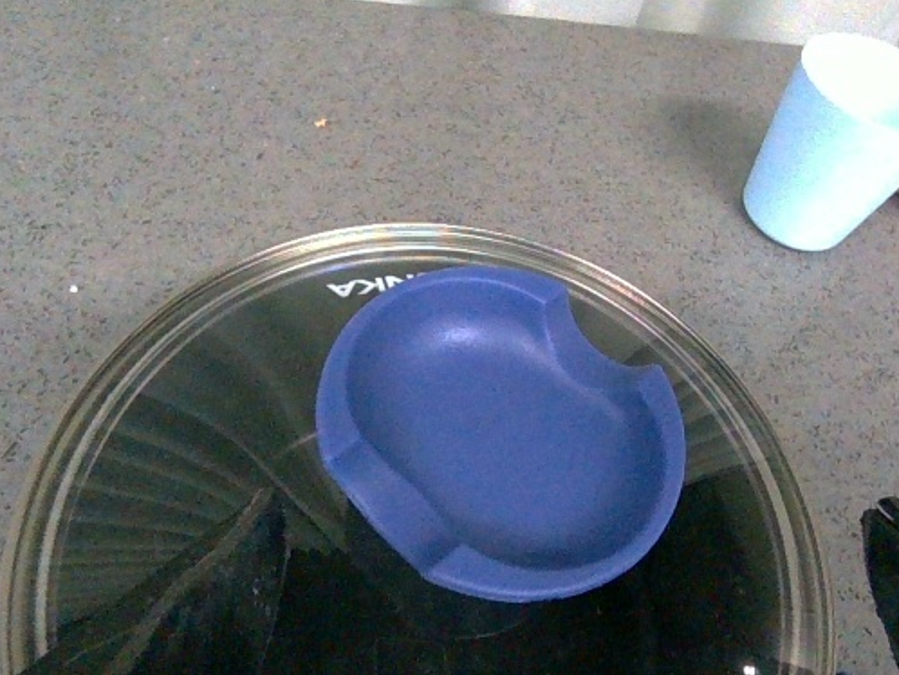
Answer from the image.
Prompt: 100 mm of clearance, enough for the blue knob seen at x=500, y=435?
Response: Yes

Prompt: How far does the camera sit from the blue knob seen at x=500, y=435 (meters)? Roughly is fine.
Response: Its depth is about 0.12 m.

